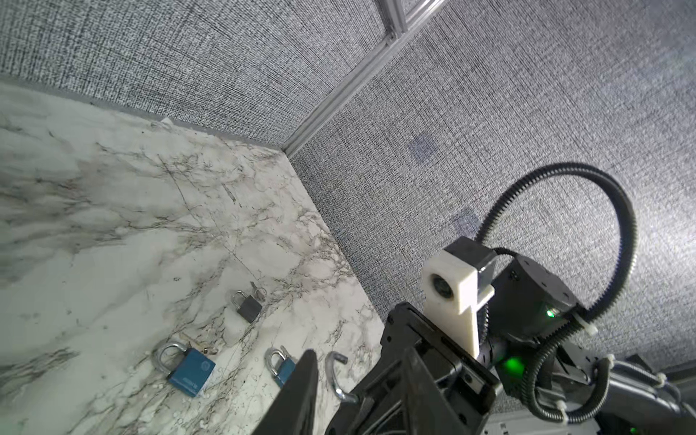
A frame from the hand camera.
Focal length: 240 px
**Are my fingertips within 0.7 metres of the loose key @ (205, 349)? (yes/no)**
Yes

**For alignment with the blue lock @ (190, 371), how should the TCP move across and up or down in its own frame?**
0.190 metres to the left, 0.178 metres down

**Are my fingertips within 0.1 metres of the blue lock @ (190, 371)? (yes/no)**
No

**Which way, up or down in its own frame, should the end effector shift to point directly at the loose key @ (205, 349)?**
Down

